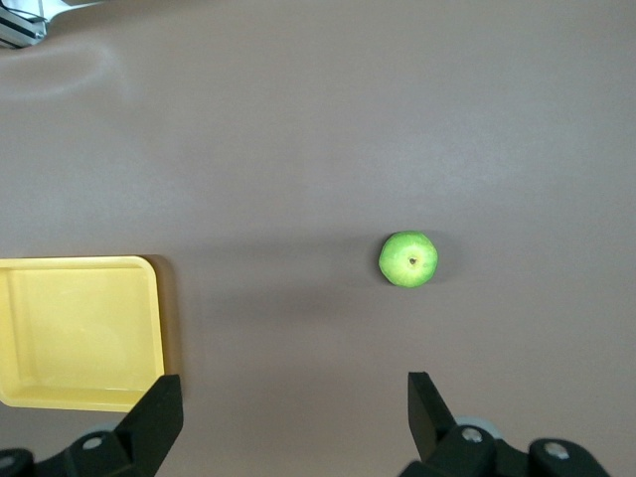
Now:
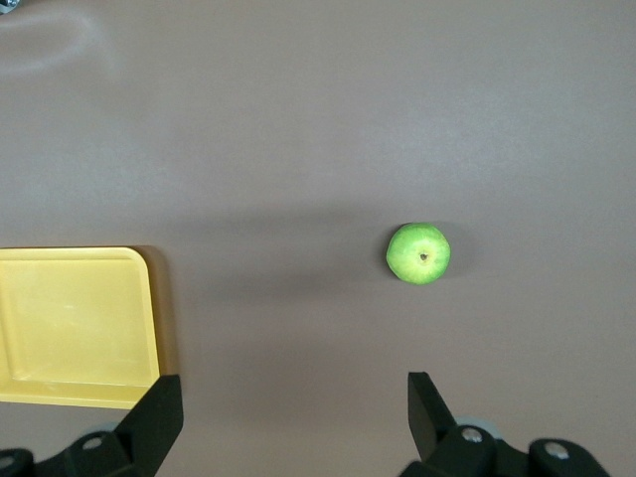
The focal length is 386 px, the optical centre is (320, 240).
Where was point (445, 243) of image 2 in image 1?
[433, 249]
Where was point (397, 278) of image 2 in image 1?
[388, 282]
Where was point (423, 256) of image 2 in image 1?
[412, 261]
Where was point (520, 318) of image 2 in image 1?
[505, 320]
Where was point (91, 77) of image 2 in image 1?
[108, 100]
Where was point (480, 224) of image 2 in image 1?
[465, 232]
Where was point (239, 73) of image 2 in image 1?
[244, 96]
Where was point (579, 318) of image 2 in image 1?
[560, 319]
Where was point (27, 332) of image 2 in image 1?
[38, 339]
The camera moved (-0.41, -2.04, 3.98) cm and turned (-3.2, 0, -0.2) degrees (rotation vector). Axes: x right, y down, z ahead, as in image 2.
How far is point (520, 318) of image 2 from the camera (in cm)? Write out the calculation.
Same point in image 1: (505, 320)
Lens distortion: small
With the camera's turn undone = (505, 320) rotated by (3.2, 0, 0.2) degrees = (503, 298)
Shift in y = 298 - 318 = -20 px
Pixels from centre = 298 - 240 = 58 px
Depth = (focal length · move down - pixels from centre · move ahead) / shift = (386 · (-2.04) - 58 · 3.98) / (-20) = (-787.44 - 230.84) / (-20) = -1018.28 / (-20) = 50.9 cm
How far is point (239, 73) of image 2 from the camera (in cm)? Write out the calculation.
Same point in image 1: (244, 96)
Lens distortion: small
With the camera's turn undone = (244, 96) rotated by (3.2, 0, 0.2) degrees = (243, 71)
Shift in x = 243 - 239 = 4 px, too small to triangulate
Estimated depth ≈ 52.5 cm
